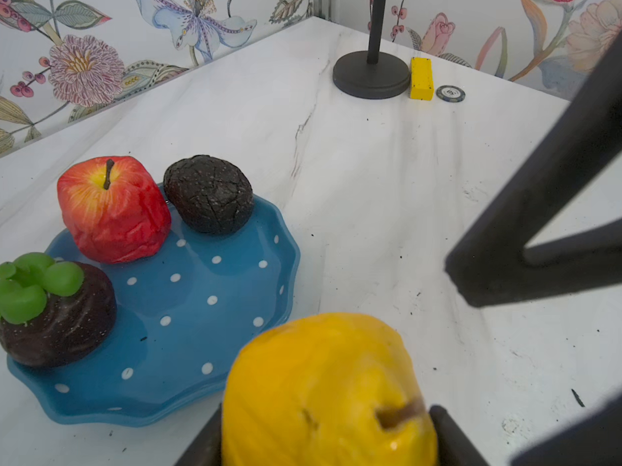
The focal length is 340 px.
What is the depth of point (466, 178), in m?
0.36
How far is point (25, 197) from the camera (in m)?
0.32
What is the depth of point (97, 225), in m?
0.22
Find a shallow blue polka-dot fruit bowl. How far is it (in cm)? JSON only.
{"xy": [189, 308], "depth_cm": 24.4}
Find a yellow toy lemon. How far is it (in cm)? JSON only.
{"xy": [326, 425], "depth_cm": 6.5}
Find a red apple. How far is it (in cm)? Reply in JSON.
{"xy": [112, 210], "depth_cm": 22.2}
